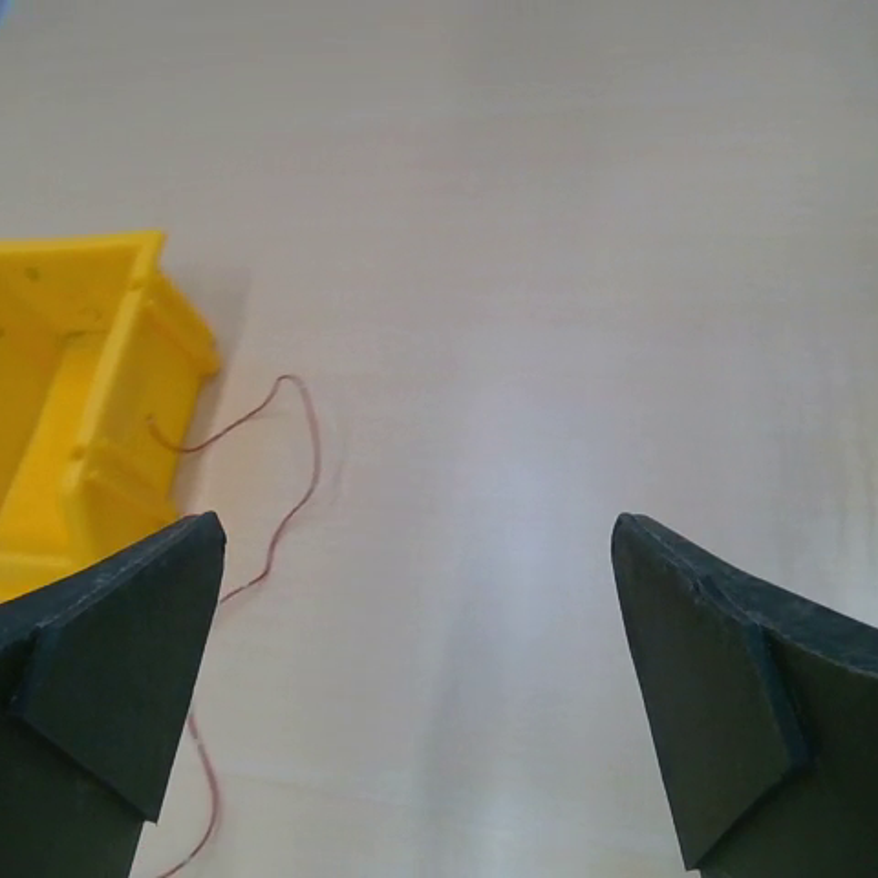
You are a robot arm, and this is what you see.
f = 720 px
| distance, fingertips to the yellow bin at (13, 467) (cm) | 33.1 |
